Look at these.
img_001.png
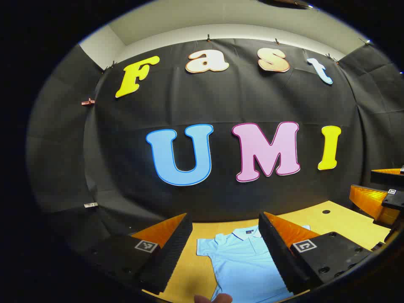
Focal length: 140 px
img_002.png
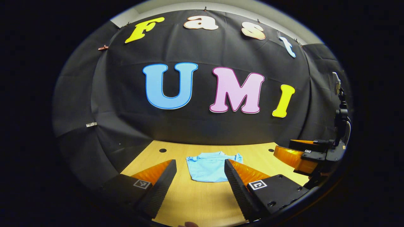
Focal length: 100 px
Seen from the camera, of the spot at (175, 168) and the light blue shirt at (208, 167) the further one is the light blue shirt at (208, 167).
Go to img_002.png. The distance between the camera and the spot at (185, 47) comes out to 47.0 centimeters.
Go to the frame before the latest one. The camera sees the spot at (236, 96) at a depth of 58.1 centimeters.
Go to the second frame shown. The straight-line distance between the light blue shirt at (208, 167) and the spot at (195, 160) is 11.1 centimeters.
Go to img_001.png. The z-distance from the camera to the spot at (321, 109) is 48.6 centimeters.
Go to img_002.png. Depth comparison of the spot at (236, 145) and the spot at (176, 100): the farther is the spot at (236, 145).
